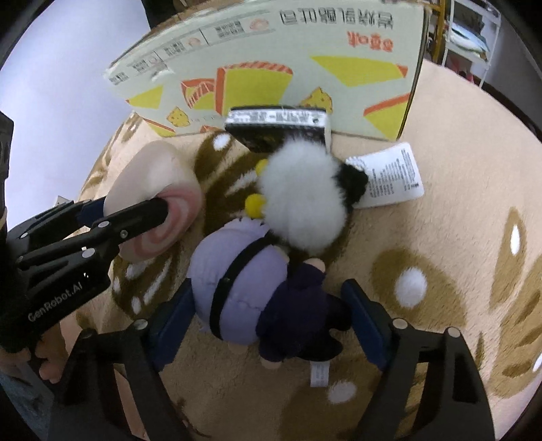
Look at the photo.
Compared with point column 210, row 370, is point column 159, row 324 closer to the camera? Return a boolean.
true
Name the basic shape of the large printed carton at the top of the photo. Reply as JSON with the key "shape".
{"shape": "rectangular box"}
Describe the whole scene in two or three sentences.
Several soft plush toys are gathered on a surface covered with a tan and brown patterned cloth. A printed box with yellow pictures sits behind them, near a small dark box and a white paper label. Black gripper parts reach in from the left and the bottom.
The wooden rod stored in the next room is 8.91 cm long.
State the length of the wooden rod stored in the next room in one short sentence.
The wooden rod is 8.91 cm long.
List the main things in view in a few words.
Plush toys, boxes, a paper tag, patterned cloth, black gripper
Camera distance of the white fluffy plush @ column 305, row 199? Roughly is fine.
104 mm
